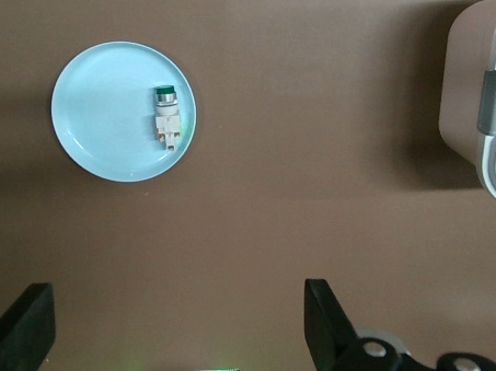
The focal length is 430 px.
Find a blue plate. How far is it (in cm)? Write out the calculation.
Pixel: (103, 103)
Edge pixels: (52, 111), (195, 111)
Size in pixels = 195 − 52 = 143 px
True size ≈ 18.4 cm
Depth = focal length × true size ÷ size in pixels = 430 × 18.4 ÷ 143 = 55.3 cm
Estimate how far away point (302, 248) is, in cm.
61.7
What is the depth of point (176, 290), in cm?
63.1
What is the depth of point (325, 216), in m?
0.60
